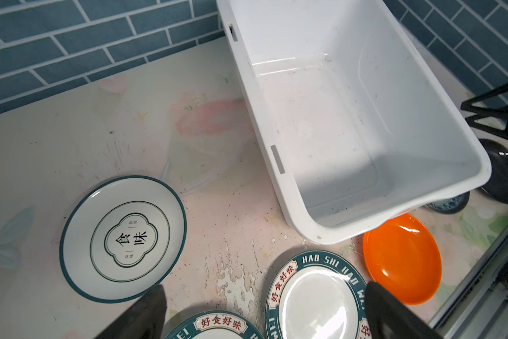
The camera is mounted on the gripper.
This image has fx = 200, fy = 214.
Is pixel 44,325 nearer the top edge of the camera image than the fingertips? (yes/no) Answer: no
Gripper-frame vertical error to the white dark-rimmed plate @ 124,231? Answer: 13.5cm down
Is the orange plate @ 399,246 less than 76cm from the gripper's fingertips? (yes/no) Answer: yes
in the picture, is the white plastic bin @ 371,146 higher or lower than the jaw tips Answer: higher
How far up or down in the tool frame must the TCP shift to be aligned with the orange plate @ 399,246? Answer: 19.6cm down
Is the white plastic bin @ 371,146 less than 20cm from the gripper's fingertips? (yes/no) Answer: no
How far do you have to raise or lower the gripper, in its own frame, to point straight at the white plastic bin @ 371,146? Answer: 5.9cm down
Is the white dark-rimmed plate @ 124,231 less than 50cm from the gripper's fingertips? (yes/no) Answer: yes
